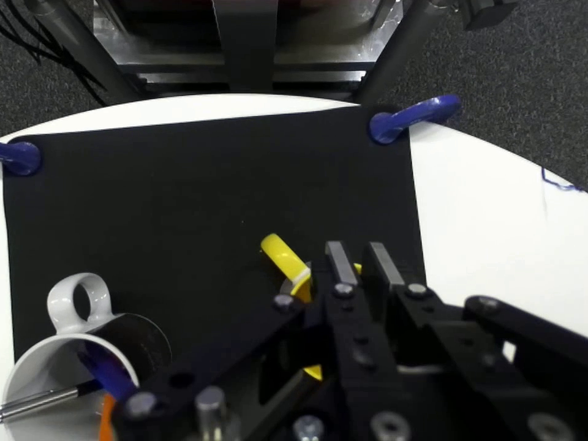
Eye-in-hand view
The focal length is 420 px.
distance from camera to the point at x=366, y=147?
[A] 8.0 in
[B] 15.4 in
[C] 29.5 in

[B]

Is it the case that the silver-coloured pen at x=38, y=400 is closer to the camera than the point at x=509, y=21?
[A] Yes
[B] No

[A]

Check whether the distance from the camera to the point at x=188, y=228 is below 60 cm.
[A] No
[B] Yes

[B]

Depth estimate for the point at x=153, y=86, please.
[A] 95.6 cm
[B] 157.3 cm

[A]

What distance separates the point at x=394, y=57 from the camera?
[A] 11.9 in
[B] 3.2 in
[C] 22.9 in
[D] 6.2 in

[C]

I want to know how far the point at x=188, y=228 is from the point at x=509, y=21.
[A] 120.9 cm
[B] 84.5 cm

[A]

